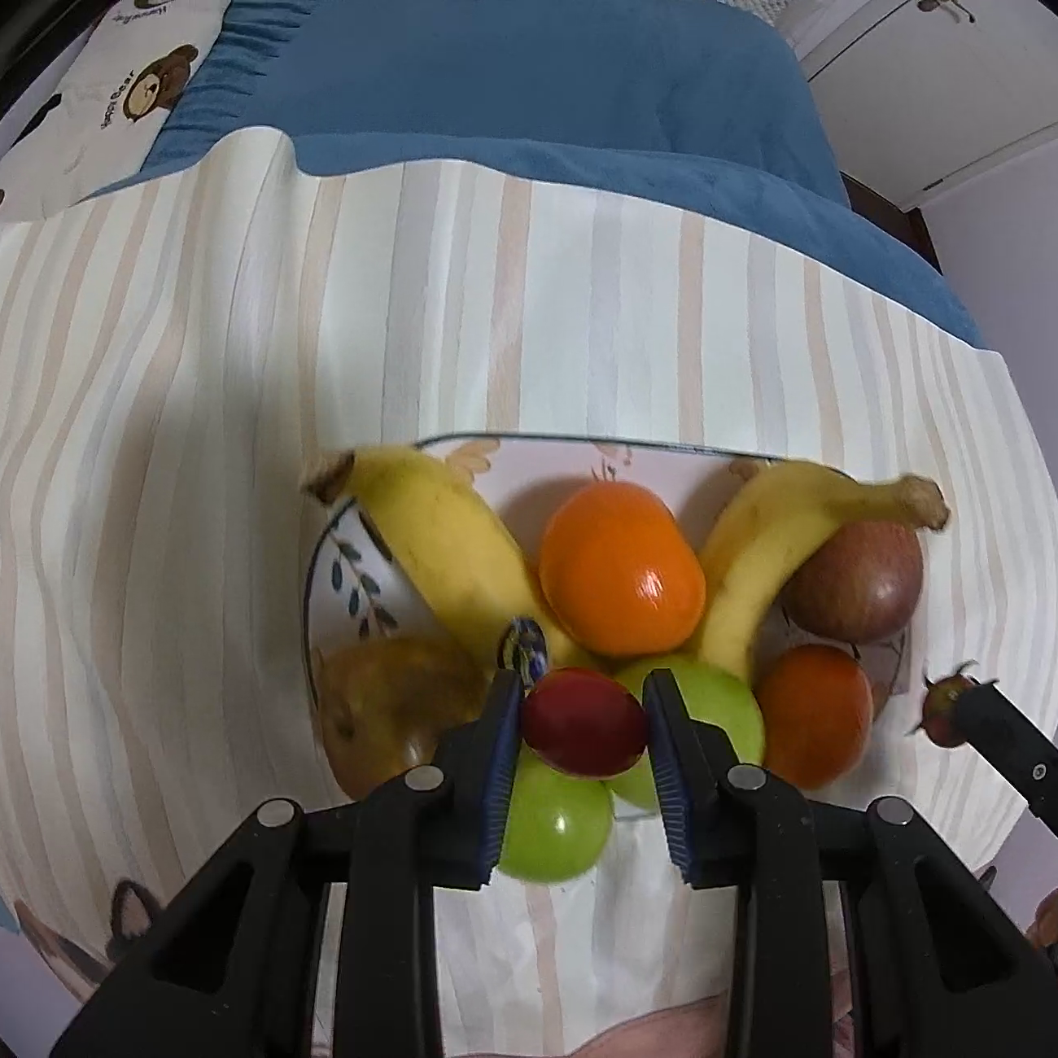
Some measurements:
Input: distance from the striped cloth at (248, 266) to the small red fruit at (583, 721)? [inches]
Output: 7.0 in
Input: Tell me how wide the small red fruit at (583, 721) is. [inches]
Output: 1.2 in
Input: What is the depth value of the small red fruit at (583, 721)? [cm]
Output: 10.9 cm
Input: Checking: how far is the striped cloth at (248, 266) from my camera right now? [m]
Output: 0.123 m
